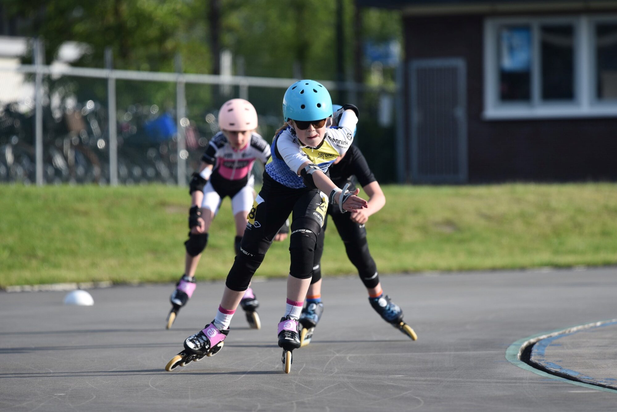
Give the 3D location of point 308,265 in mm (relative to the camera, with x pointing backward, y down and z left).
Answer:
(-12297, 398, 1)

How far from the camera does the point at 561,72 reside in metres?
43.8

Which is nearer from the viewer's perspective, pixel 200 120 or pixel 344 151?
pixel 344 151

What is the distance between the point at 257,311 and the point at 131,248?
9933 millimetres

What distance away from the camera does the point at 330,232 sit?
31687mm

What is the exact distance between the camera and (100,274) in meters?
25.8

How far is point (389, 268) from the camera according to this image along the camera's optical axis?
26984 mm

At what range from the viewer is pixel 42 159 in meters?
34.9

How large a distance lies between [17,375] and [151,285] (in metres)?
12.6

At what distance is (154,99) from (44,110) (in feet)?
15.1

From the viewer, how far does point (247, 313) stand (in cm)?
1645

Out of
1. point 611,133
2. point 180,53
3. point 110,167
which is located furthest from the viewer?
point 180,53

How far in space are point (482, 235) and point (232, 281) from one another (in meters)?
18.9

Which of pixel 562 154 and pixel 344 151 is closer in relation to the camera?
pixel 344 151

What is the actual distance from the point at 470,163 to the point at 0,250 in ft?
65.1

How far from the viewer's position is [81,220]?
29.8 metres

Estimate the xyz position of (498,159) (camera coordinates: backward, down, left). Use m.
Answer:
(-44.41, -1.12, -4.58)

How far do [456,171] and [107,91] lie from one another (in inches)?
446

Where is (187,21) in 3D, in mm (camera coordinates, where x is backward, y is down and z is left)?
(-77687, -7801, 5099)

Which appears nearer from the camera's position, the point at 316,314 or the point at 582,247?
the point at 316,314

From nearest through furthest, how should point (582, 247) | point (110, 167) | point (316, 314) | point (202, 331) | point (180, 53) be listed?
point (202, 331)
point (316, 314)
point (582, 247)
point (110, 167)
point (180, 53)

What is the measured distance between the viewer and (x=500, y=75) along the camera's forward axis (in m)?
44.5

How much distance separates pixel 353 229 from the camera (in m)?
14.6
